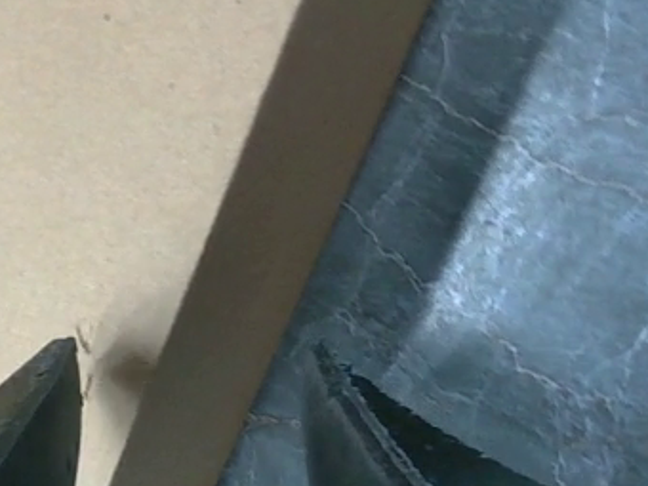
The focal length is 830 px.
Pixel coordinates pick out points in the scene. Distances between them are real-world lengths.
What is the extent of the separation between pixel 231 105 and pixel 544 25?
0.063 meters

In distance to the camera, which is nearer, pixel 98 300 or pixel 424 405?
pixel 98 300

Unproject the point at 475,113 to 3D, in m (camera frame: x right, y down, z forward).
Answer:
(0.029, -0.025, 0.168)

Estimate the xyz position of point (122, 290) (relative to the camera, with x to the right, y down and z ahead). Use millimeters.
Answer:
(-37, 9, 148)

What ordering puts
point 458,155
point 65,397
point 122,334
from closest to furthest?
point 65,397, point 122,334, point 458,155

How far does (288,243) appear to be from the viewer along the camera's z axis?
0.555 ft

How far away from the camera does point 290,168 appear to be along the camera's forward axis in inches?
6.11

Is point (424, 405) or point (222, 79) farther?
point (424, 405)

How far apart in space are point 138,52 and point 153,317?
0.157 feet

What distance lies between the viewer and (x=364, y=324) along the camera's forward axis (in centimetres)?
17.9

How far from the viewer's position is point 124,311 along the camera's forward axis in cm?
14.8

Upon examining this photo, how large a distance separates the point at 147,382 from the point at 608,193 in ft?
0.290

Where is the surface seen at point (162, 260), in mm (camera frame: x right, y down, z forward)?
(-29, 3, 145)

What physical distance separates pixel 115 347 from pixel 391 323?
59 mm

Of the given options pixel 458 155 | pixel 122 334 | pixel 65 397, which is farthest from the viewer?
pixel 458 155

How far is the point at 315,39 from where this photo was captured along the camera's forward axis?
0.142 metres

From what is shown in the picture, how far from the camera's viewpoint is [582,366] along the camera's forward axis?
6.11 inches

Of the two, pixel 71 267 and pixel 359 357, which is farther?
pixel 359 357

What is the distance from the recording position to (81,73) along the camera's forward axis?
6.03 inches

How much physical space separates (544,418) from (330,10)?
83mm

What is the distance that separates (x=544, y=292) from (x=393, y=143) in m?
0.043

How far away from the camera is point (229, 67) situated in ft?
0.454

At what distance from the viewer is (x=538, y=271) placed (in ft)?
0.525
